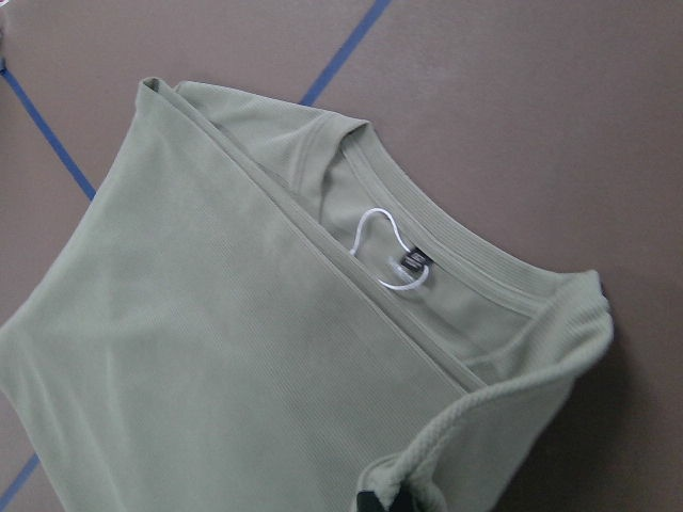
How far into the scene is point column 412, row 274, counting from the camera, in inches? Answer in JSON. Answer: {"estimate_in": 11.5}
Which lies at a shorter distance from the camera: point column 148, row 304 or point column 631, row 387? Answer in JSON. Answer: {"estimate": "point column 631, row 387"}
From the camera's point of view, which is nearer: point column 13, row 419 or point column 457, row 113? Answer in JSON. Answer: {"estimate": "point column 457, row 113"}
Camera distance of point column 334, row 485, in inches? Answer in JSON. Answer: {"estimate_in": 11.6}
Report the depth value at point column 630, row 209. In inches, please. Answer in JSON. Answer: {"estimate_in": 9.7}
